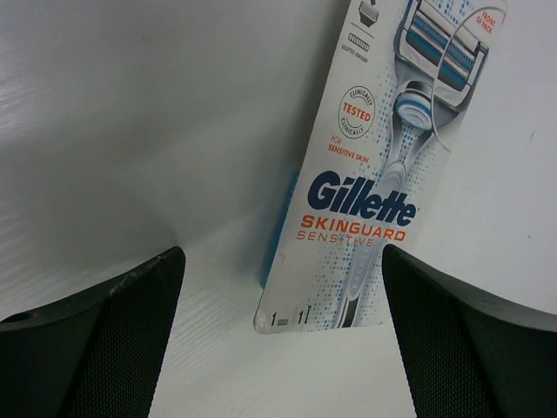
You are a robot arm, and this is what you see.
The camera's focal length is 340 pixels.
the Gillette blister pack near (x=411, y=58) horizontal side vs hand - Right.
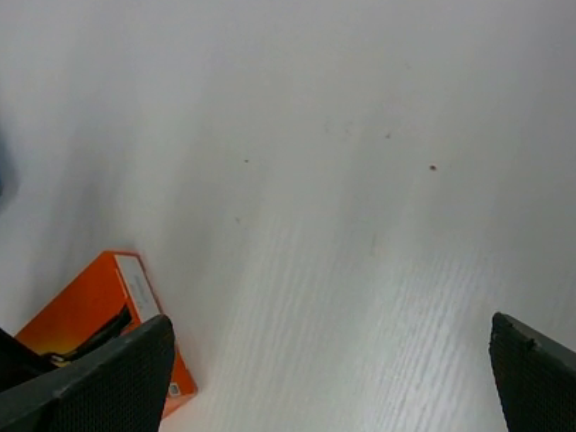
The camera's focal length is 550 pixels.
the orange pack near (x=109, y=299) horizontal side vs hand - Left.
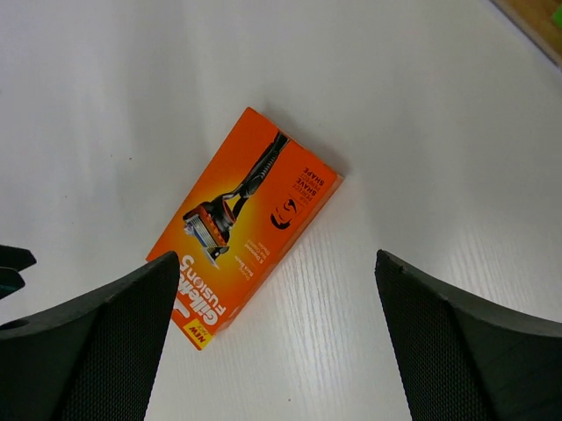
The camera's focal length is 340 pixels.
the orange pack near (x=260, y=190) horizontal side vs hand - Left.
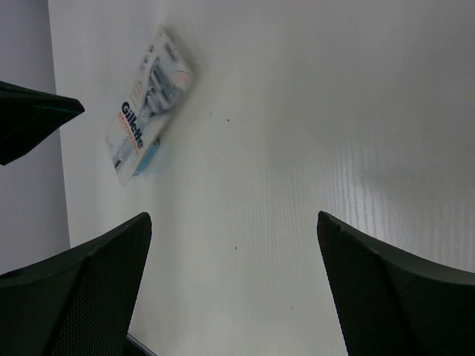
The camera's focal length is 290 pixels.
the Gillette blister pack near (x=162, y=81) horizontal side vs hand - Left.
